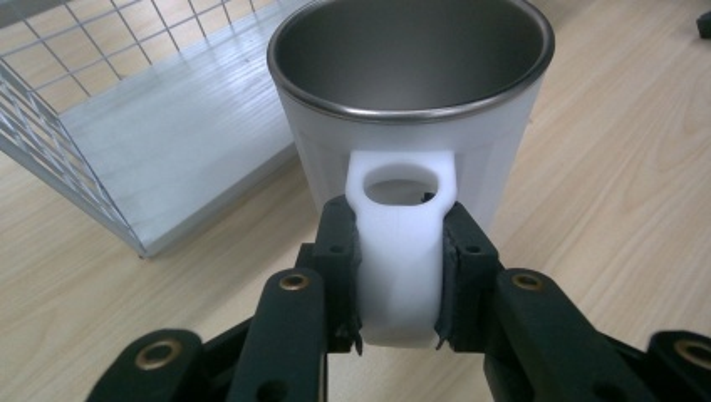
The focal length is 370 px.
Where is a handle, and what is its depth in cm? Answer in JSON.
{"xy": [391, 180], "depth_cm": 10.7}
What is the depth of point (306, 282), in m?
0.070
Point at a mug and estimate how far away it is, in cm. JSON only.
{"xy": [406, 123], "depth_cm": 9.1}
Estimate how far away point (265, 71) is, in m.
0.277
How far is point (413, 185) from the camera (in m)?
0.110
